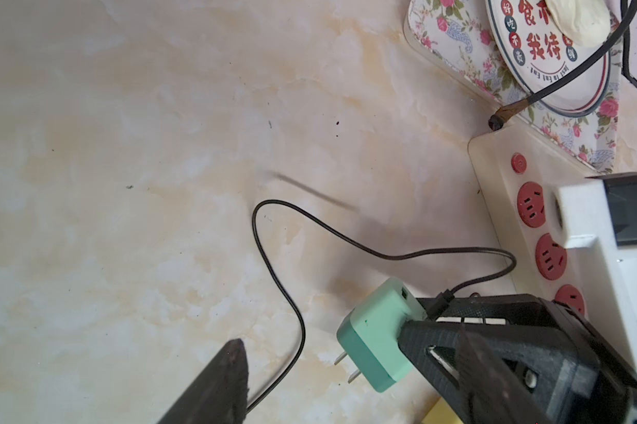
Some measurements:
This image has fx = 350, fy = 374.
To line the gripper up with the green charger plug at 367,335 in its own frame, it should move 1 cm right and 7 cm down.
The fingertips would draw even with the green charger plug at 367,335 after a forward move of 7 cm.
